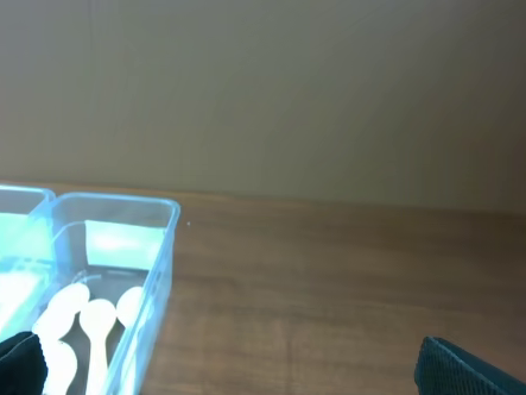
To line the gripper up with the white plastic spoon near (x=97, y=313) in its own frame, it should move 13 centimetres to the left and 18 centimetres down.
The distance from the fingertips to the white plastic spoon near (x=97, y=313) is 32 centimetres.
